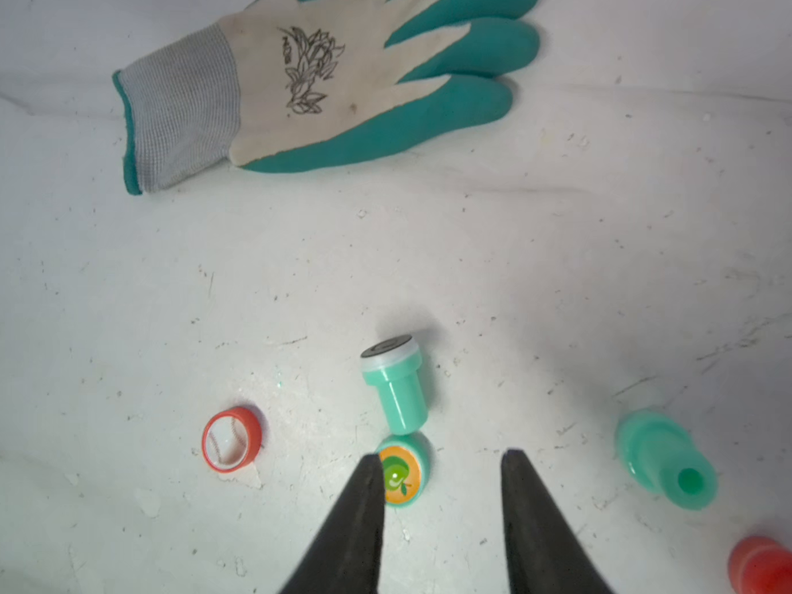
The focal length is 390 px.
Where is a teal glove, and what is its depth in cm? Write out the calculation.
Location: (355, 65)
Edges: (116, 72), (523, 14)
Size in the image = √((523 - 116)² + (72 - 14)²) = 411 px
True size ≈ 22.1 cm
Depth = focal length × true size / size in the image = 390 × 22.1 / 411 = 21.0 cm
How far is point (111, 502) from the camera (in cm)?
19.3
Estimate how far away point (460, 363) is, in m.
0.18
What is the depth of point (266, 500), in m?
0.18
